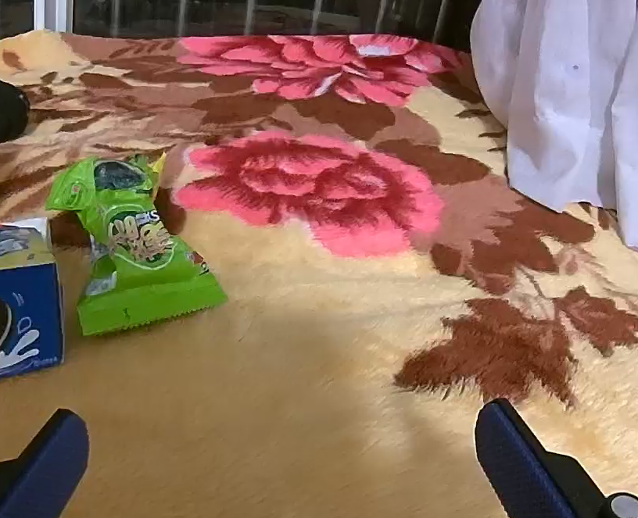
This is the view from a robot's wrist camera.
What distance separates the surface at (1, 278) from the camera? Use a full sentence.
The estimated depth of the surface at (1, 278) from the camera is 15 centimetres.

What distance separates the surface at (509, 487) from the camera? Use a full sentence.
The estimated depth of the surface at (509, 487) from the camera is 9 centimetres.

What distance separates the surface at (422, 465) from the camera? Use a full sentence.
The estimated depth of the surface at (422, 465) from the camera is 16 centimetres.

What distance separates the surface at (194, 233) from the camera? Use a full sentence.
The estimated depth of the surface at (194, 233) from the camera is 30 centimetres.

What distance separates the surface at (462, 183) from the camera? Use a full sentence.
The estimated depth of the surface at (462, 183) from the camera is 42 centimetres.

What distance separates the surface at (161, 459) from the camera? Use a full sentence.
The estimated depth of the surface at (161, 459) from the camera is 15 centimetres.

